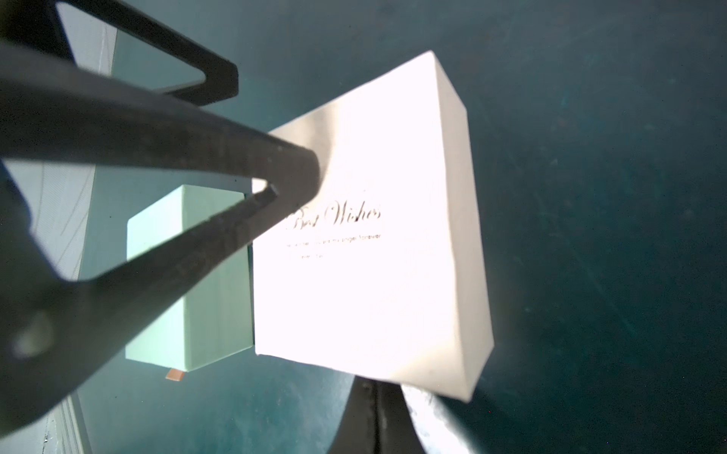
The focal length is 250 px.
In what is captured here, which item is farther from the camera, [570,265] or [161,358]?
[161,358]

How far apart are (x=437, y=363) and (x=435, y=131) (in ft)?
0.180

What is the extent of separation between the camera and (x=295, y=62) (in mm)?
159

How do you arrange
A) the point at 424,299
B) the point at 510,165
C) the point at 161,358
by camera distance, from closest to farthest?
the point at 424,299
the point at 510,165
the point at 161,358

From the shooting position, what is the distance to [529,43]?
9.0 cm

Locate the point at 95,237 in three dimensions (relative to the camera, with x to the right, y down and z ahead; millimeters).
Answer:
(-414, 19, 388)

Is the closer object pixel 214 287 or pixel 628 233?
pixel 628 233

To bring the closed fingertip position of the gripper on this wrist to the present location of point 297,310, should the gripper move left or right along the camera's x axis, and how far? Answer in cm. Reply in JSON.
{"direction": "left", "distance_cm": 2.4}

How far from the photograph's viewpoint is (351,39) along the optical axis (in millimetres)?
135

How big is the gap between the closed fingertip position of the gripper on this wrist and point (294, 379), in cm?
6.7

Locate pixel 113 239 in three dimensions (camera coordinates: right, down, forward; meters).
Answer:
(-0.335, 0.019, 0.337)

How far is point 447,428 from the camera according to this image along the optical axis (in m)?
0.096

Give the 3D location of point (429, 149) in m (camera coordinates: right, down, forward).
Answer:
(0.017, -0.019, 0.068)

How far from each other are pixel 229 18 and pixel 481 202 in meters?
0.243

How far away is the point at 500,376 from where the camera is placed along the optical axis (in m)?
0.088

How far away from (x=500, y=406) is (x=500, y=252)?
0.049m

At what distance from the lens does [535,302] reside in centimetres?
8.4

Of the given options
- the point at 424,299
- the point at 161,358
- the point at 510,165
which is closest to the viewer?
the point at 424,299

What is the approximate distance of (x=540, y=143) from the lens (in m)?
0.086

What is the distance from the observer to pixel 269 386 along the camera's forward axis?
151mm

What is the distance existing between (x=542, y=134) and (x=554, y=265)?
0.135 feet

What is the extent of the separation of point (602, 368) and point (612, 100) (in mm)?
75

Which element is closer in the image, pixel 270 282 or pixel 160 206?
pixel 270 282

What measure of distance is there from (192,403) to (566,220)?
0.869 feet

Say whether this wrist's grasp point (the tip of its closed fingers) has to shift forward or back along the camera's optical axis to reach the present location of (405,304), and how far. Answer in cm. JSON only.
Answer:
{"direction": "back", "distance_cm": 2.7}

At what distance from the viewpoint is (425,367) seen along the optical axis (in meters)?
0.064

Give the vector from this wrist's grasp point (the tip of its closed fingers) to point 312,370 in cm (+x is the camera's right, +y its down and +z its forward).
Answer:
(-2.9, 2.1, 3.9)
